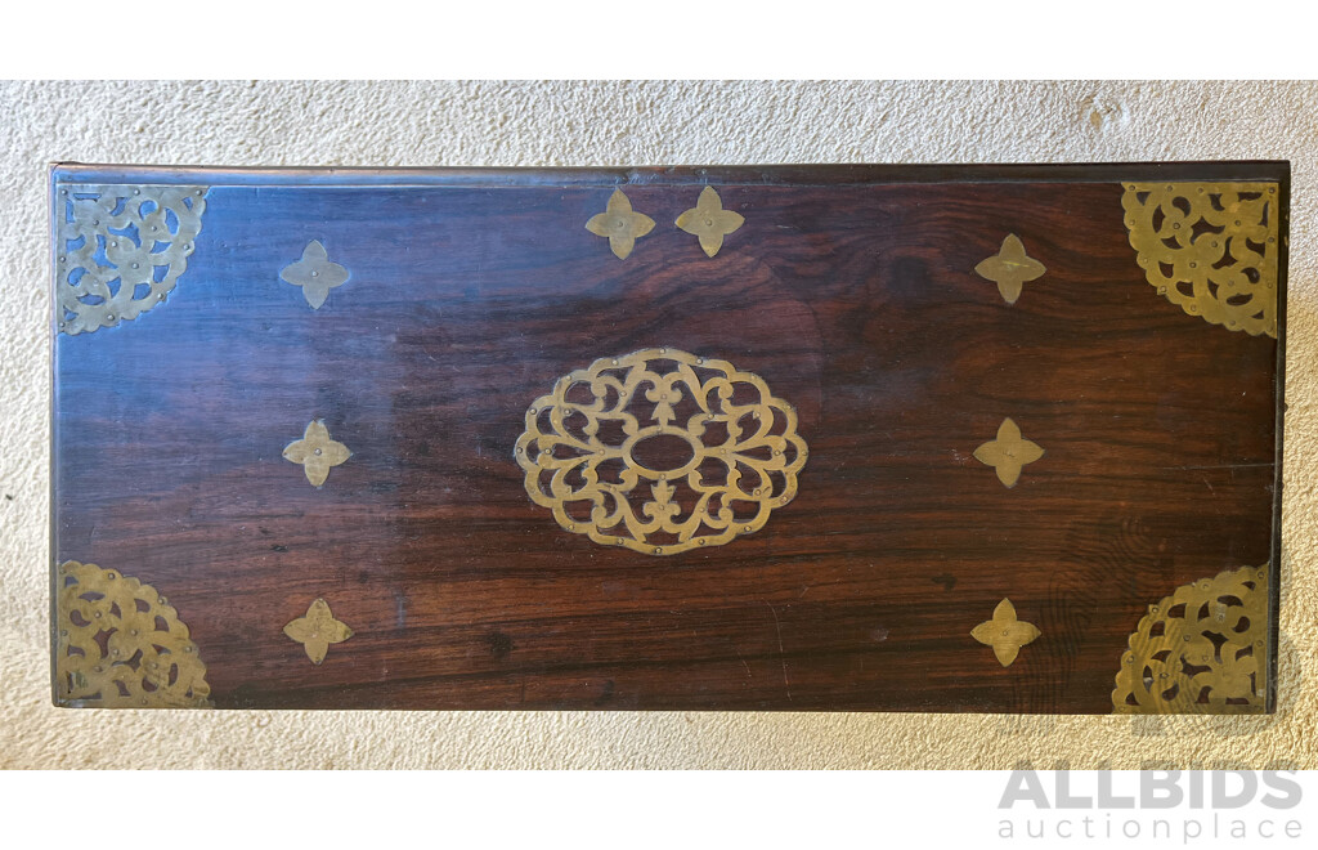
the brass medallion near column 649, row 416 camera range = 83.3 cm
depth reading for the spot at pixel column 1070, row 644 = 83.6 cm
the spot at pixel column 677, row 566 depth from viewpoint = 84.2 cm
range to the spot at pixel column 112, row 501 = 83.7 cm
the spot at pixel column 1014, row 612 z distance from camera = 83.4 cm
